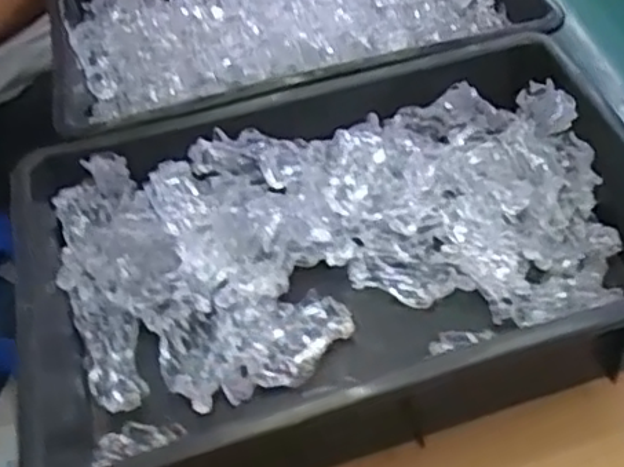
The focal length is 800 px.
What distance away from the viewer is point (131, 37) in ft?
2.325

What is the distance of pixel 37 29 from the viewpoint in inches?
37.34

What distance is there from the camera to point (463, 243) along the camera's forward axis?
1.819 feet

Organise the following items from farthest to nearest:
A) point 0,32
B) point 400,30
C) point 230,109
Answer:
point 0,32, point 400,30, point 230,109

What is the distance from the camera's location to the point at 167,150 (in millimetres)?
586

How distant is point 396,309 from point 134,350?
0.596 ft

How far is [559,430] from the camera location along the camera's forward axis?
0.484 meters

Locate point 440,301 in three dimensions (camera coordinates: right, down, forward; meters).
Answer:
(0.090, 0.047, 0.551)

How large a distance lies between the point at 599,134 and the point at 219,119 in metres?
0.276

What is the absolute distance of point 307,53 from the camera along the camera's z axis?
0.626 m

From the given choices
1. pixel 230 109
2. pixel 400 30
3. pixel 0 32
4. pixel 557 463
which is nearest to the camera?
pixel 557 463

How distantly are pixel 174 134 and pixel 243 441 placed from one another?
0.838 ft

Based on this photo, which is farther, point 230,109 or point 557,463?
point 230,109

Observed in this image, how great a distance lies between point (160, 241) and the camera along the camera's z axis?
0.541 metres

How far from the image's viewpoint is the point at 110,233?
53.7cm

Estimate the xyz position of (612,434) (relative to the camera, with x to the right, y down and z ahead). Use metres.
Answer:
(0.186, 0.125, 0.480)

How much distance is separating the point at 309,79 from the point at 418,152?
0.100 m

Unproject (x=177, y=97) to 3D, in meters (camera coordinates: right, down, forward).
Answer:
(-0.104, -0.106, 0.628)

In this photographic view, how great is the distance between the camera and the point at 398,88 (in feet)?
1.958

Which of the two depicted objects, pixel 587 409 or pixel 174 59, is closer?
pixel 587 409

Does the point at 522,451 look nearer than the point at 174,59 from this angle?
Yes

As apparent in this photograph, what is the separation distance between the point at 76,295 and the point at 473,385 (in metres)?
0.267

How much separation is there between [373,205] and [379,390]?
192mm
